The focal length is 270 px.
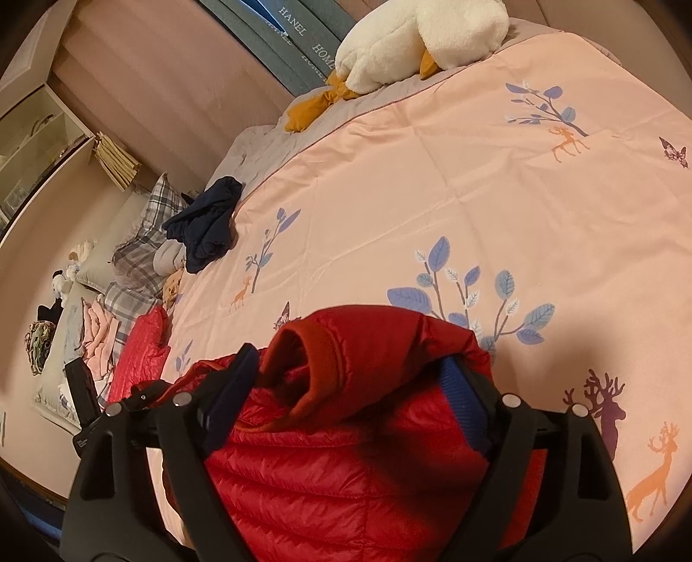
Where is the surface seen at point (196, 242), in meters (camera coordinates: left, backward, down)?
(0.441, -0.689, -0.097)

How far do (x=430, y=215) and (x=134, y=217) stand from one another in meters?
1.674

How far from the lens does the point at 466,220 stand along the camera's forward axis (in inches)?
10.59

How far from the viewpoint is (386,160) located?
43.8cm

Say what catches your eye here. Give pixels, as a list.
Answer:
- red puffer jacket [346, 467]

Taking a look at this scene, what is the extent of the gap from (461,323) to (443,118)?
0.381m

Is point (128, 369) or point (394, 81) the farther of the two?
point (128, 369)

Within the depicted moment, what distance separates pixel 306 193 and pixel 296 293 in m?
0.280

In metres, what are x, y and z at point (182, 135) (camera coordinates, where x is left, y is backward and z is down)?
(0.932, -1.145, -0.797)

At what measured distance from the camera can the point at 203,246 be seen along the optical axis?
2.225 feet

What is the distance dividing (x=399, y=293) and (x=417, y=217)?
106 mm

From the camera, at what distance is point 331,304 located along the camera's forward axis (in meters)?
0.332

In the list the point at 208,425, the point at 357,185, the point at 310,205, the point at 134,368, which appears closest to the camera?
the point at 208,425

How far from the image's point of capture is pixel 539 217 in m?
0.209

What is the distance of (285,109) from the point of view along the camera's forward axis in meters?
1.096

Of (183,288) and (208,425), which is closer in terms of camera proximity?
(208,425)

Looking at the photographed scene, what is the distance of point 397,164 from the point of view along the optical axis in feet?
1.350

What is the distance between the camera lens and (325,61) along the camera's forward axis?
2.975 feet
